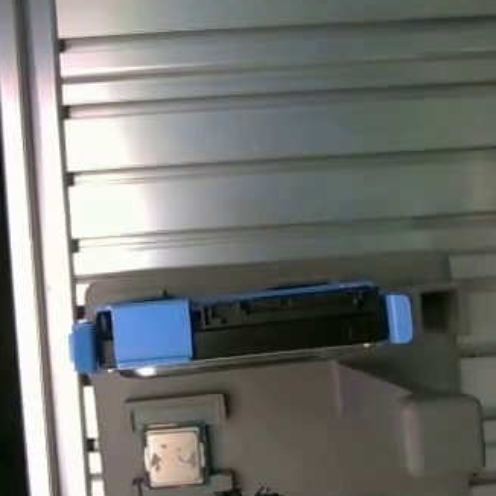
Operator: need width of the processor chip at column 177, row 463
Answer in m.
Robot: 0.034 meters.
